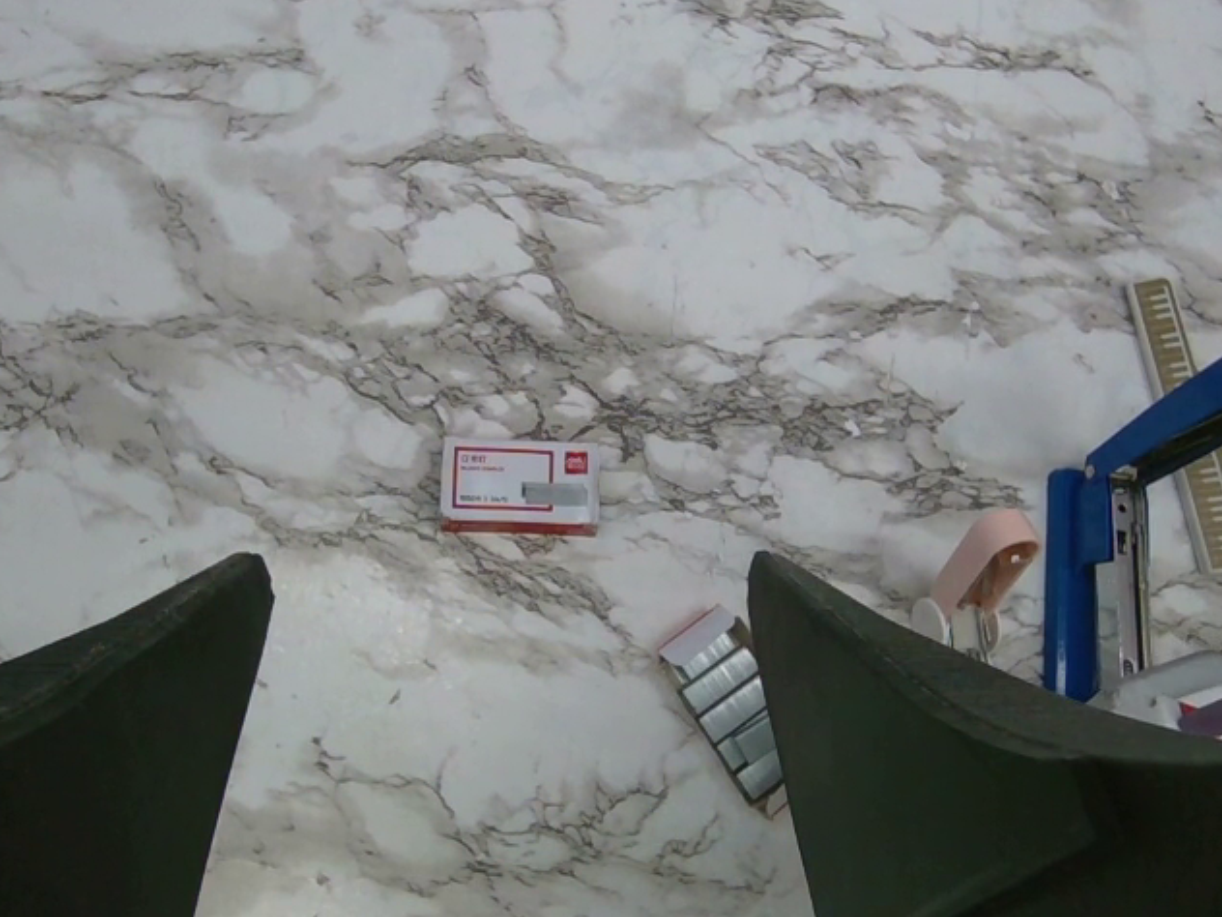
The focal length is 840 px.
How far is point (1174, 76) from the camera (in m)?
0.459
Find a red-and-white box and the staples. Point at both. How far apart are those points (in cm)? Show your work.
Red-and-white box: pixel (517, 486), depth ≈ 35.9 cm
Staples: pixel (731, 681), depth ≈ 35.9 cm
Offset across the image ≈ 12.4 cm
Depth offset = 35.9 - 35.9 = 0.0 cm
Straight-line distance = sqrt(offset across the image^2 + depth offset^2) = sqrt(12.4^2 + 0.0^2) = 12.4 cm
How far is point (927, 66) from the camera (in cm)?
44.7
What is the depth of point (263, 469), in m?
0.369
